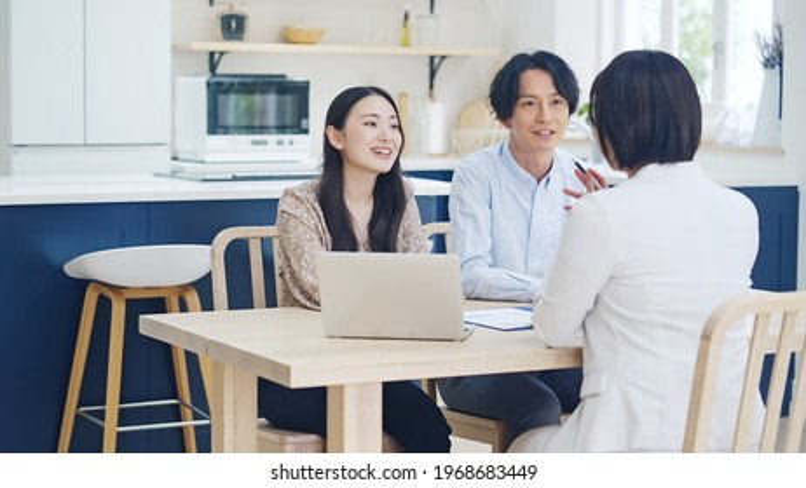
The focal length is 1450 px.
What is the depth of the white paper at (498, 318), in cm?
282.6
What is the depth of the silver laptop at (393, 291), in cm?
255.1
